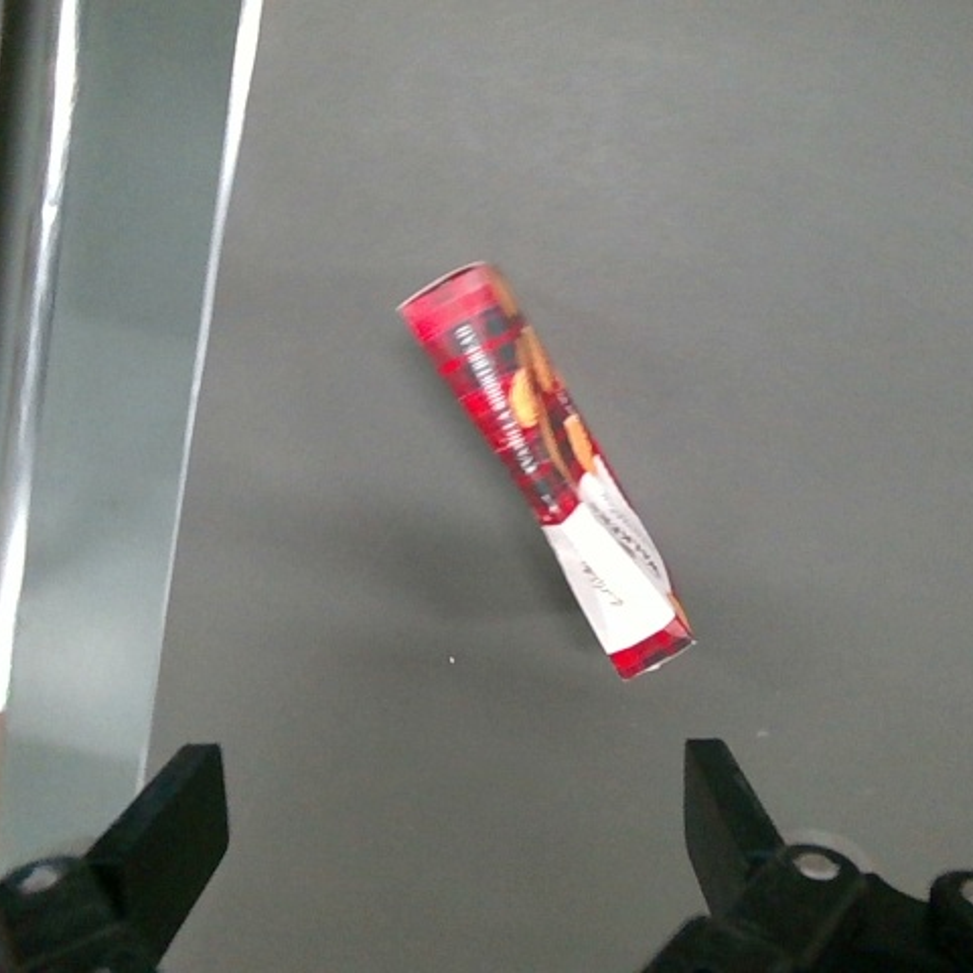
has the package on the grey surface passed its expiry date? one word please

unknown

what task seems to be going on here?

the gripper seems to be getting ready to pick up the package from the grey surface.

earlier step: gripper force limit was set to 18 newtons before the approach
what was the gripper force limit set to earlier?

18 newtons

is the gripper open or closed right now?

it's open

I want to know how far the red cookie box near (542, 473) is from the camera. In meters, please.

0.361m

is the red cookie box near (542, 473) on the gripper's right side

yep

